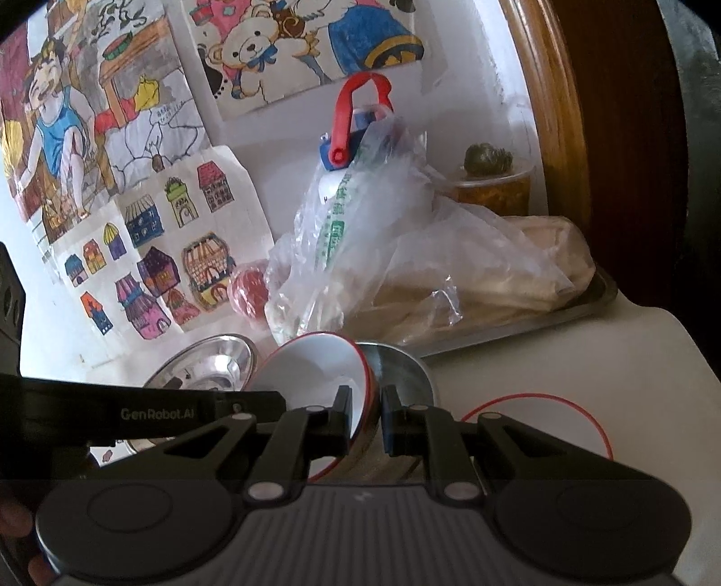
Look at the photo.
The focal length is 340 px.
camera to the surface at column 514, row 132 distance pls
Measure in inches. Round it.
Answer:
15 inches.
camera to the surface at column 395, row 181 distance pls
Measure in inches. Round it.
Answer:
9 inches.
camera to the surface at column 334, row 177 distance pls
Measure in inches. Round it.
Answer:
12 inches.
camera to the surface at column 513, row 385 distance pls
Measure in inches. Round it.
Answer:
8 inches.
